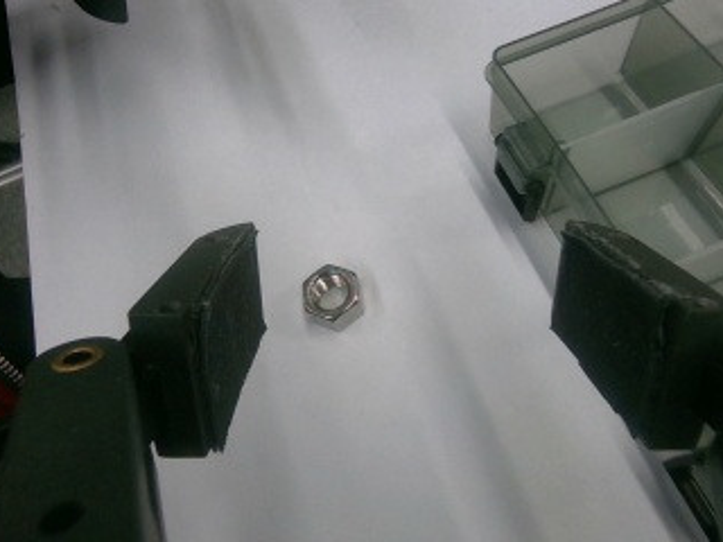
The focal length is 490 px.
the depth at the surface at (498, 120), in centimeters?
19.2cm

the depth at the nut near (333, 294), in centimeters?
19.0cm

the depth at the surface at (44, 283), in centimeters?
21.7cm

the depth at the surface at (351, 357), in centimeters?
18.0cm

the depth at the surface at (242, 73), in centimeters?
25.1cm

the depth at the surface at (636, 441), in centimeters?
15.2cm

